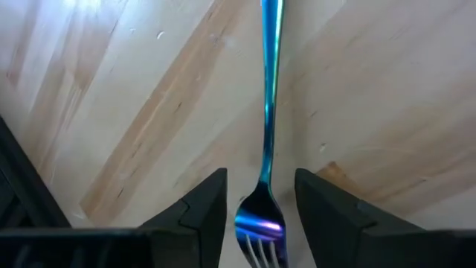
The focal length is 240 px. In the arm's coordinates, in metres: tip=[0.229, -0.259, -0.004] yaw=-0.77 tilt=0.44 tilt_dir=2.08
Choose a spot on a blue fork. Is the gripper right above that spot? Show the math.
Blue fork: at (260, 226)
Going straight down, the gripper lands at: (263, 176)
Error right in the picture ≈ 0.000 m
Error up in the picture ≈ -0.022 m
Picture right, in the arm's axes = (cos(yaw), sin(yaw)) = (cos(-0.77), sin(-0.77)) = (0.718, -0.696)
Picture up, in the arm's axes = (-sin(yaw), cos(yaw)) = (0.696, 0.718)
Move = error right · picture right + error up · picture up = 0.000 · (0.718, -0.696) + (-0.022) · (0.696, 0.718) = (-0.015, -0.016) m
Target = tip + move = (0.229, -0.259) + (-0.015, -0.016) = (0.214, -0.275) m
Length of the move = √((-0.015)² + (-0.016)²) = 0.022 m
Lined up (within 0.02 m)? 0.022 ≥ 0.02, so no
